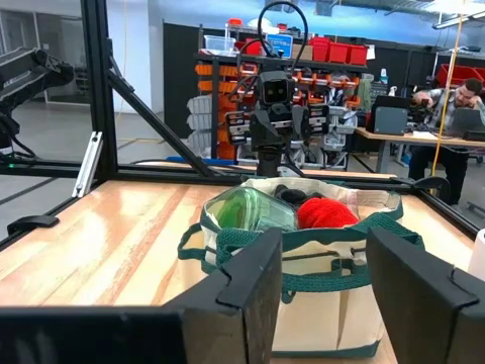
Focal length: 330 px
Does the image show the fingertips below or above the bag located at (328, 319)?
The fingertips appear above the bag located at (328, 319) in the image.
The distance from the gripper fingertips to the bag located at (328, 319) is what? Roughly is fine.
Something like 20 cm.
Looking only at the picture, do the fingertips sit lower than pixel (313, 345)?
No.
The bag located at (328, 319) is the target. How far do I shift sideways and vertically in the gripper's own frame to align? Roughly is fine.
It's 2 cm to the right and 15 cm down in the gripper's frame.
